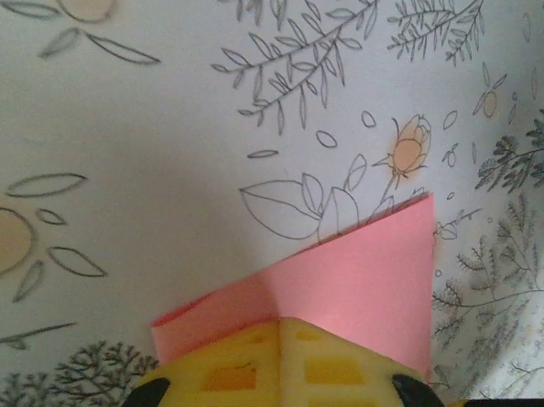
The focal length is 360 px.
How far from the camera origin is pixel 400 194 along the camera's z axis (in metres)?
0.11

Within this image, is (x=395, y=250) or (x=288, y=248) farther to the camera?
(x=395, y=250)

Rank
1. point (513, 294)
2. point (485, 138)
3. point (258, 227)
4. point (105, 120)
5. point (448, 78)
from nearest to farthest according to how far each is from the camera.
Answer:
point (105, 120) < point (258, 227) < point (448, 78) < point (485, 138) < point (513, 294)

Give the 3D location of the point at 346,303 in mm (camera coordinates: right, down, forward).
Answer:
(23, 30, 108)

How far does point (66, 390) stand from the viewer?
0.07 metres

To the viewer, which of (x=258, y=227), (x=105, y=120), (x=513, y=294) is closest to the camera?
(x=105, y=120)

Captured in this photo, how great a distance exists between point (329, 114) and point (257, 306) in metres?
0.05

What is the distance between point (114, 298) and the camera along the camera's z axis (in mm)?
69

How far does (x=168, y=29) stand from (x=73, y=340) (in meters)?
0.06

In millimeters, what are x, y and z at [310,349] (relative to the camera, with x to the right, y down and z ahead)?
(8, 30, 73)

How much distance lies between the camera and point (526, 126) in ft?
0.49

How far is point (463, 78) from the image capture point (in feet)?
0.39

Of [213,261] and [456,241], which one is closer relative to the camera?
[213,261]

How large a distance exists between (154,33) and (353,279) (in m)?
0.08

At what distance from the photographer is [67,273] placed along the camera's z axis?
6.3cm

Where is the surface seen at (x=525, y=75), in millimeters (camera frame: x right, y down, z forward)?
(101, -51, 140)

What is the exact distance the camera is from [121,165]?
6.5 cm

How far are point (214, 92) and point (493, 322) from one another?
177 millimetres

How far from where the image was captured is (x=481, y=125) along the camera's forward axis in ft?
0.43

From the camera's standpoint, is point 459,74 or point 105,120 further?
point 459,74

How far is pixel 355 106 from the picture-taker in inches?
3.68

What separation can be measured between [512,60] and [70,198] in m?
0.15
